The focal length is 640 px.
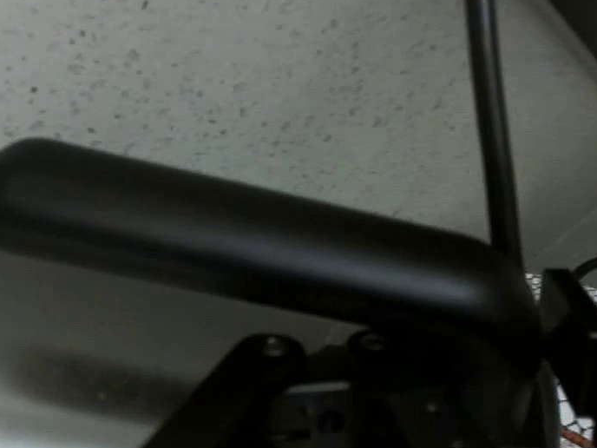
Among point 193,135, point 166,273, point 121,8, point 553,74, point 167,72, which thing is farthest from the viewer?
point 553,74

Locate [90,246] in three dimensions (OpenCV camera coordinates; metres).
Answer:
(-0.037, 0.004, 0.119)

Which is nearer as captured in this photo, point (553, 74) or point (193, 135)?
point (193, 135)

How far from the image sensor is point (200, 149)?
24.4 centimetres

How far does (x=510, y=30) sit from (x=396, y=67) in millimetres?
64

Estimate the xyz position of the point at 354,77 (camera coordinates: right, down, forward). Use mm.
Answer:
(23, -60, 262)

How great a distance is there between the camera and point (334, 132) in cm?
27.9

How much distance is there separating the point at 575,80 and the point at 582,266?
245mm

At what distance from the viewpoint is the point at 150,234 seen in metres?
0.12

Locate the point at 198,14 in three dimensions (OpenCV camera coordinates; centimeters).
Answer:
(-3.0, -6.5, 20.2)

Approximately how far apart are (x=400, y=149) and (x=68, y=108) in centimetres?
16.8

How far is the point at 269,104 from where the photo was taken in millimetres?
246

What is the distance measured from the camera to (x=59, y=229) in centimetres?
11.8

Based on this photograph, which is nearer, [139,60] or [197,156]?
[139,60]

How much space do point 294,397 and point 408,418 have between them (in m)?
0.02

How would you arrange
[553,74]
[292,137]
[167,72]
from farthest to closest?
[553,74], [292,137], [167,72]

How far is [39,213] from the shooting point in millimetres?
118

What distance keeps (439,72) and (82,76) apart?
0.16m

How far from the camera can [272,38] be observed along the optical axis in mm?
224

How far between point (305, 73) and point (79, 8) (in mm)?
88

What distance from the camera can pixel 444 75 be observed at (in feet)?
0.97

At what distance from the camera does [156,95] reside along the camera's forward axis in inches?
8.49

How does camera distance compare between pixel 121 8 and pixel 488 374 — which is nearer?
pixel 488 374
